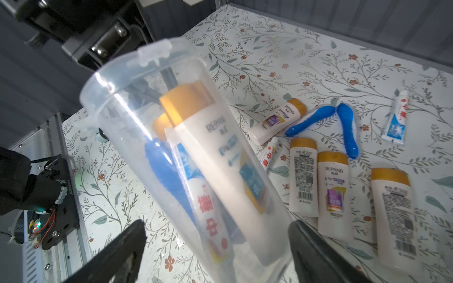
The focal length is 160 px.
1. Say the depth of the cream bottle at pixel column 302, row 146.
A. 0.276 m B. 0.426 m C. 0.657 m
A. 0.276 m
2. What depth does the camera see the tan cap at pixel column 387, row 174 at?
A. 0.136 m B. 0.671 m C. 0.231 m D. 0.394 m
C. 0.231 m
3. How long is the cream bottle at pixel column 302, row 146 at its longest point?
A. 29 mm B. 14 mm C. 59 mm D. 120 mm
D. 120 mm
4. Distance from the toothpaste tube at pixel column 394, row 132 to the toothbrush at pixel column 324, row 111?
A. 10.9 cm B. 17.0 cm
A. 10.9 cm
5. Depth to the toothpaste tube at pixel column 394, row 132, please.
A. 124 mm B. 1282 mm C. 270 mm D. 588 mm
C. 270 mm
